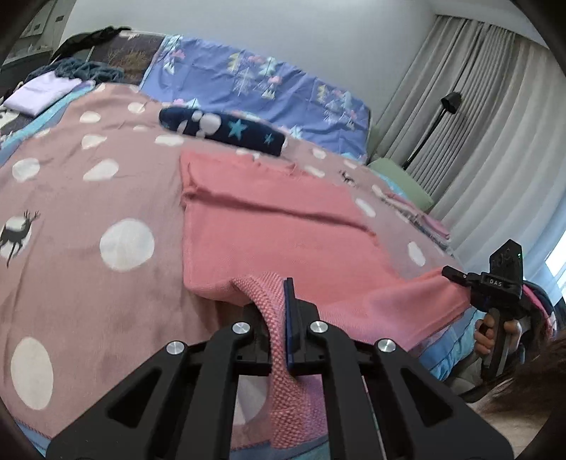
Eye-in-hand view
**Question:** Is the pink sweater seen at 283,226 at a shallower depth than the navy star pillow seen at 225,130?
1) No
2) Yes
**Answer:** 2

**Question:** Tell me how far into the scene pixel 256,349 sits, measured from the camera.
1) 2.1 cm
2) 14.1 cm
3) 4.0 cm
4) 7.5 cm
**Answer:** 4

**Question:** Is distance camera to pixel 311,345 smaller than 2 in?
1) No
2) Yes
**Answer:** 1

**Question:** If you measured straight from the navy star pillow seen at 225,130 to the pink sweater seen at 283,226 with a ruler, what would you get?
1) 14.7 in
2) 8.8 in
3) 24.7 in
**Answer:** 1

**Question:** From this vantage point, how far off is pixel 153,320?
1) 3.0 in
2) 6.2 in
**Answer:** 2

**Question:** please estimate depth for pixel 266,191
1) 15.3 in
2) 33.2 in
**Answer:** 1

